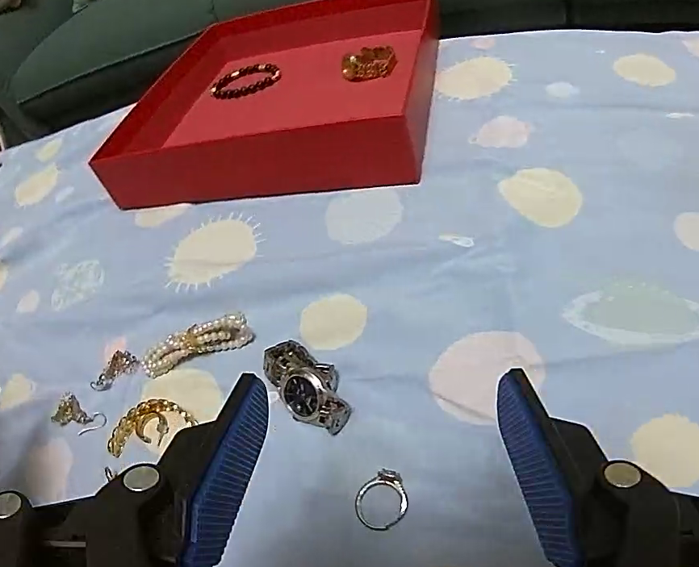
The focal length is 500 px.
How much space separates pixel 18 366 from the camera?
28.8 cm

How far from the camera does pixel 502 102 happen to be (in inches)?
12.49

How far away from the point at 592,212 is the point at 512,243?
0.160ft

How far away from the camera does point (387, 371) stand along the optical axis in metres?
0.22

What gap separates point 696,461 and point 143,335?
284 mm

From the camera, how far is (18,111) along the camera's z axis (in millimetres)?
1141

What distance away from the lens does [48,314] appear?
31.4cm

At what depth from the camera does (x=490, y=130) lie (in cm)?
30.2

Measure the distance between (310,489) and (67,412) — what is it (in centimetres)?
15.9

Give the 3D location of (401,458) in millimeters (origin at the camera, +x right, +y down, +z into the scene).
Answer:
(20, 70, 190)

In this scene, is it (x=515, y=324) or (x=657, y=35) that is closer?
(x=515, y=324)

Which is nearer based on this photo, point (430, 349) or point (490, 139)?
point (430, 349)

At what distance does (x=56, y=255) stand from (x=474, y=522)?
14.29 inches

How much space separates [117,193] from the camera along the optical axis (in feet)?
1.14

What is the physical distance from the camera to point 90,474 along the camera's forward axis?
0.22 meters

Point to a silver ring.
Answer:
(382, 498)

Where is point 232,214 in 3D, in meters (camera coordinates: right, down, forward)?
(-0.077, -0.044, 0.317)

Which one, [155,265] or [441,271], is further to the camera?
[155,265]
